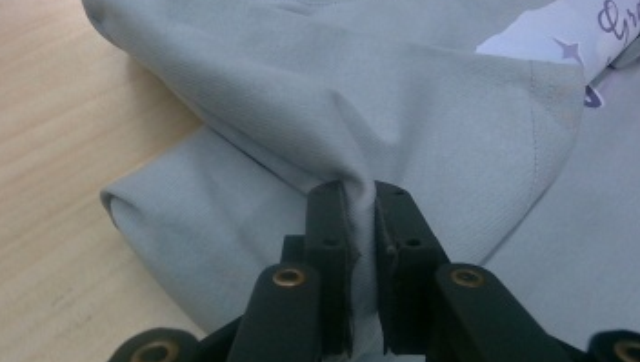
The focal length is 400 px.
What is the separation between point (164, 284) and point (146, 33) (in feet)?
0.21

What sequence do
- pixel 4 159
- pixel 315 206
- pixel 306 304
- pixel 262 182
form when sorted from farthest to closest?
pixel 4 159 > pixel 262 182 > pixel 315 206 > pixel 306 304

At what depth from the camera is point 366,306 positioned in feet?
0.29

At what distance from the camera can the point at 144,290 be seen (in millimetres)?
120

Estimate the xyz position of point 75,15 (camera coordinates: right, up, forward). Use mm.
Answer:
(-107, 73, 174)

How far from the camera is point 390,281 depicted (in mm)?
77

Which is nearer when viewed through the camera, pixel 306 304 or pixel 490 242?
pixel 306 304

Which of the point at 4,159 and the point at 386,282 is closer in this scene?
the point at 386,282

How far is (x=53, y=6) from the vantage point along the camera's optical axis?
175mm

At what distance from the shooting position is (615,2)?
17.4 cm

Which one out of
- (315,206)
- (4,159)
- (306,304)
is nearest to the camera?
(306,304)

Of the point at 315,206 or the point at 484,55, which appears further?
the point at 484,55

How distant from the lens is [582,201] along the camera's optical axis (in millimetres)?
126

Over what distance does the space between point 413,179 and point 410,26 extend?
0.08 metres

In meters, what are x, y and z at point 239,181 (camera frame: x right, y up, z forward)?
(-0.023, 0.000, 0.110)

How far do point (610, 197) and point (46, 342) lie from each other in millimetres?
177

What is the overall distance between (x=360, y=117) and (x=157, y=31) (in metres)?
0.06

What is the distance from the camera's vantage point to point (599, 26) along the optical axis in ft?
0.54

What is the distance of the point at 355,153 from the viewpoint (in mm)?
100

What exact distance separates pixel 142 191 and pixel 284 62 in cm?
6.1

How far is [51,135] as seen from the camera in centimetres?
14.3

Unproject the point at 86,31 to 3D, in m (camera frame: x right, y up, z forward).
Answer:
(-0.100, 0.064, 0.169)

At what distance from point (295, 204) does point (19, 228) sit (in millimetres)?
93
